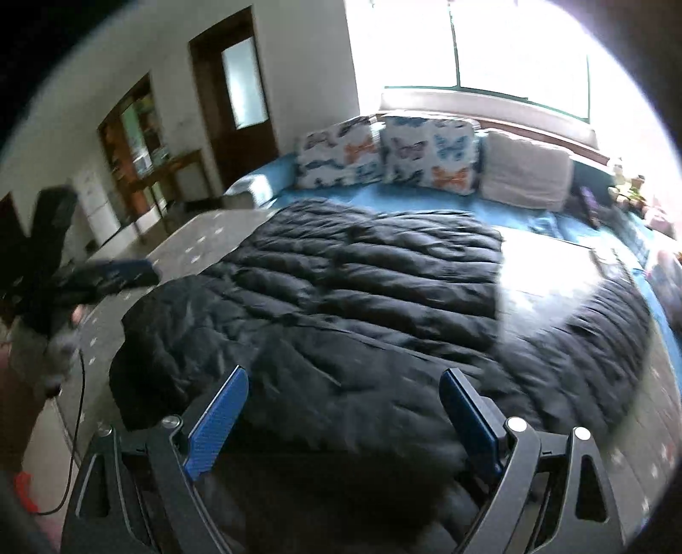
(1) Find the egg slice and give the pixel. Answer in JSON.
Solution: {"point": null}
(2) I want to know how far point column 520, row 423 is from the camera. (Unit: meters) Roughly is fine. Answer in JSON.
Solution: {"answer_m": 0.06}
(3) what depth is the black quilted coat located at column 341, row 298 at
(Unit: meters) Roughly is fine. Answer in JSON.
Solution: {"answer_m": 0.29}
